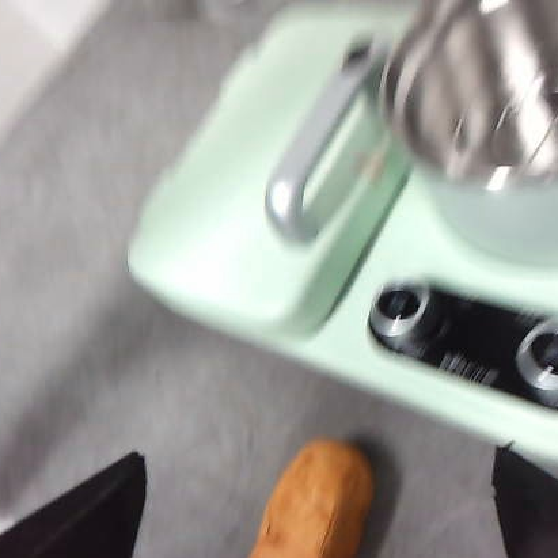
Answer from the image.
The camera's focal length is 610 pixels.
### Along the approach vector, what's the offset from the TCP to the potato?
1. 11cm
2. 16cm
2.

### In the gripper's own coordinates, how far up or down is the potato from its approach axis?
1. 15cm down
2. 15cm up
1.

